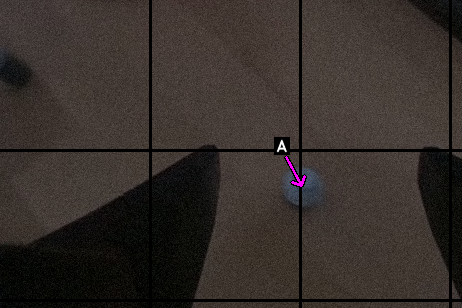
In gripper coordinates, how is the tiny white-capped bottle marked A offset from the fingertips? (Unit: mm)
0 mm to the left, 47 mm down and 74 mm forward in the gripper frame.
